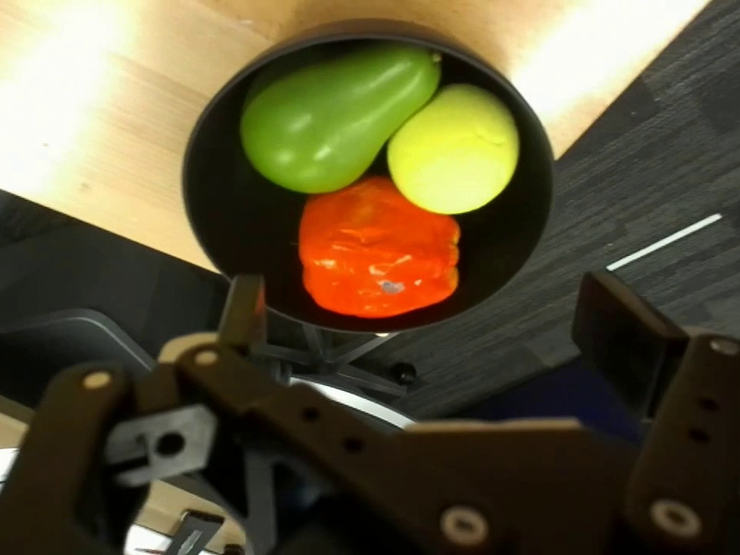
[request] Where along the depth axis is the yellow fruit seen at [455, 150], counting from the camera, in centimeters? Tell me briefly.
[reply] Estimated at 24.8 cm.
[request] how much behind point [20, 528] is the pepper seen at [382, 254]
Measure in centimeters. Tell me briefly.
[reply] 19.9 cm more distance.
[request] How far is point [516, 191] from where the picture was taken, in centimeters? Tell me briefly.
[reply] Depth: 28.6 cm.
[request] Now determine: point [318, 463] or point [138, 146], which is farther from the camera? Answer in a sentence.
[reply] Point [138, 146] is further.
